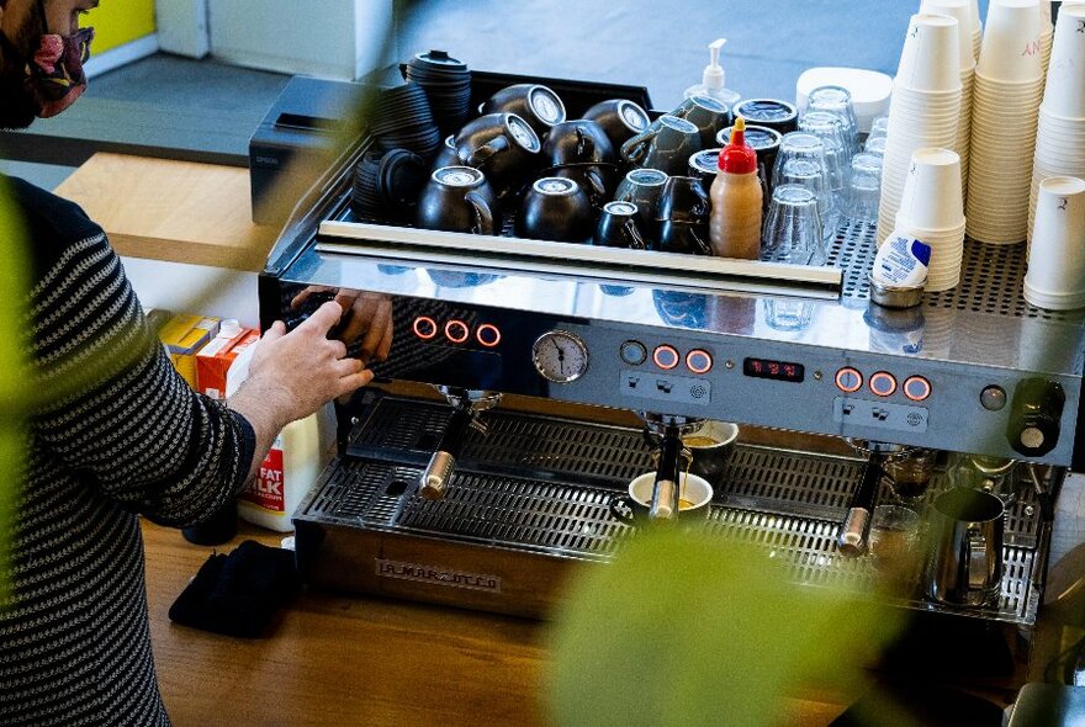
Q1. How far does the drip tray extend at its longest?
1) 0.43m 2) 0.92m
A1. 2) 0.92m

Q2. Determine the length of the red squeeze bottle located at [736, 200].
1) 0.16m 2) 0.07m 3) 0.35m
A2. 1) 0.16m

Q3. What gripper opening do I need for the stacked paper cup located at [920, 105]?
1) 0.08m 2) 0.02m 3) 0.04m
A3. 1) 0.08m

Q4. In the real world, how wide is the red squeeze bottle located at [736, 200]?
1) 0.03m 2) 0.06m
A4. 2) 0.06m

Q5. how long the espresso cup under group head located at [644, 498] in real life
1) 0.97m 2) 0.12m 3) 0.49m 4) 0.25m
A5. 2) 0.12m

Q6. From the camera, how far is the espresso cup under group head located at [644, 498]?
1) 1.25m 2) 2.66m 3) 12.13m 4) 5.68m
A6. 2) 2.66m

